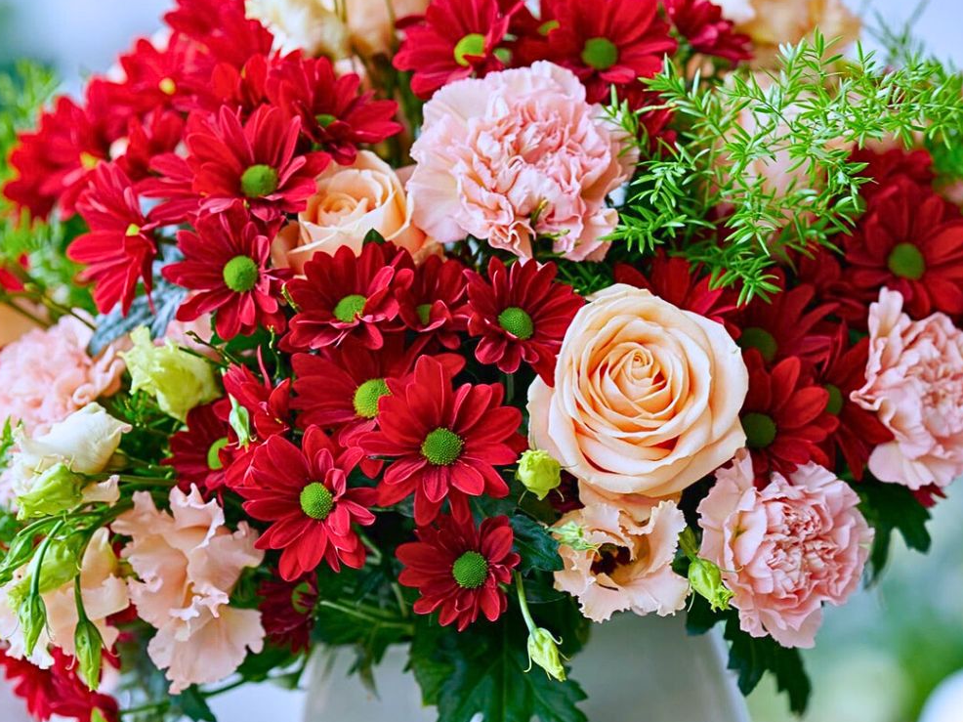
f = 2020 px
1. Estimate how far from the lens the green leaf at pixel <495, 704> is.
The green leaf at pixel <495, 704> sits about 68.7 centimeters away.
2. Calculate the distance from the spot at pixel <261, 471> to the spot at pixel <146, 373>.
About 6.0 centimeters apart.
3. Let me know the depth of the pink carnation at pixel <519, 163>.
I'd estimate 64.2 centimeters.
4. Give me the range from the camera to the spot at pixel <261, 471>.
Somewhere near 61.9 centimeters.
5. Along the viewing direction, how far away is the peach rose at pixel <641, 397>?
The peach rose at pixel <641, 397> sits about 62.4 centimeters away.
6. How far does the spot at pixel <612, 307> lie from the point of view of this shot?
The spot at pixel <612, 307> sits about 62.8 centimeters away.
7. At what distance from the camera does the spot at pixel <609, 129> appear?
I'd estimate 66.8 centimeters.
